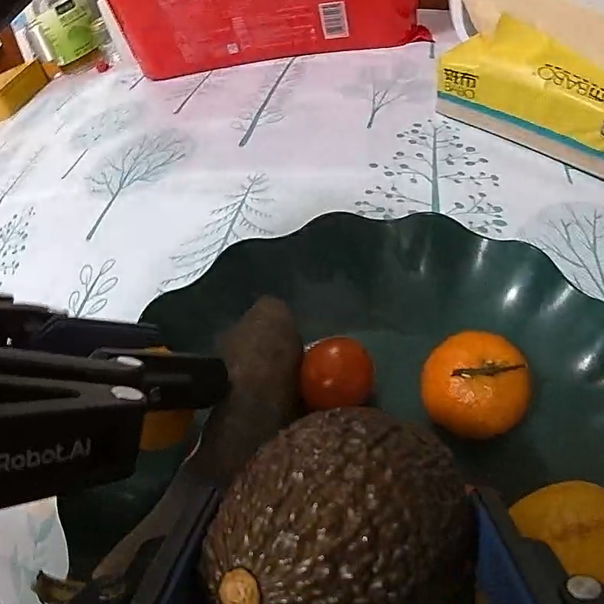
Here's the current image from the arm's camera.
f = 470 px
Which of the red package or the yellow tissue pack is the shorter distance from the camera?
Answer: the yellow tissue pack
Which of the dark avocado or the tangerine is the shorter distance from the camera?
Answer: the dark avocado
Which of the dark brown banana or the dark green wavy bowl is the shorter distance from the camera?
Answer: the dark brown banana
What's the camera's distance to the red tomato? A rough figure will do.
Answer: 0.17 m
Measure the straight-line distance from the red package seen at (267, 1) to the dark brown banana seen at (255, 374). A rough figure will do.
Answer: 0.35 m
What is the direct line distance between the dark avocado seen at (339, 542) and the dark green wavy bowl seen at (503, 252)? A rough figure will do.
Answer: 0.15 m
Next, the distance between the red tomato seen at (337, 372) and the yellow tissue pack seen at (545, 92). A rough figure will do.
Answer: 0.21 m
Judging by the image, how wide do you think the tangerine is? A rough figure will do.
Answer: 0.04 m
